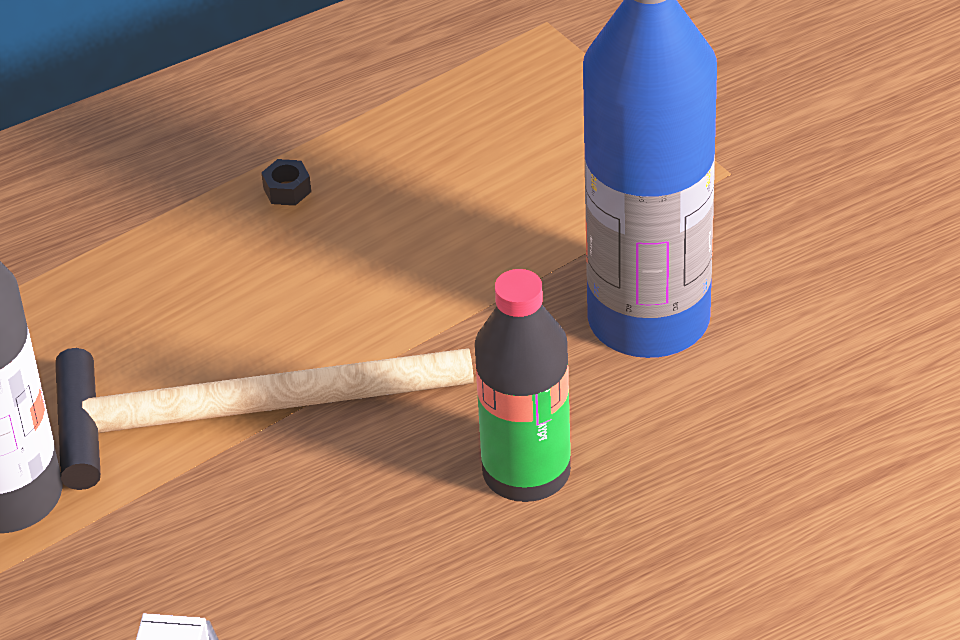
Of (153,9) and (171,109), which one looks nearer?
(171,109)

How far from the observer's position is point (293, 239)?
2045 millimetres

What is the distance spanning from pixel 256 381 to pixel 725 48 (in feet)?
1.671

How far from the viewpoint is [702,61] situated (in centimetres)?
179.0

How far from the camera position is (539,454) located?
1.825 meters

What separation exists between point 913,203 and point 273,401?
504 millimetres

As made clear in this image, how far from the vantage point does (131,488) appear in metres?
1.879

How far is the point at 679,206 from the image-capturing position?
184.7cm

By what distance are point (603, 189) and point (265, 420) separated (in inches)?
11.35

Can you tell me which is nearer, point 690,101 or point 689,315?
point 690,101

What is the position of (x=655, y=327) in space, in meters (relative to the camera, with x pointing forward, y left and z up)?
(1.924, -0.122, -0.005)

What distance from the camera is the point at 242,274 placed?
6.631ft

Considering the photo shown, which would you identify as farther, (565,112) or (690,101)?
(565,112)

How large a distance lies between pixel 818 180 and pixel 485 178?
25.0 cm

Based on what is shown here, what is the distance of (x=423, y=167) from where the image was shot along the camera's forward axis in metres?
2.095

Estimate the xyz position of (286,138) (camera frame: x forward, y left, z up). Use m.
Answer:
(2.125, 0.149, 0.140)

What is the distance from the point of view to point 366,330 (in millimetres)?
1976
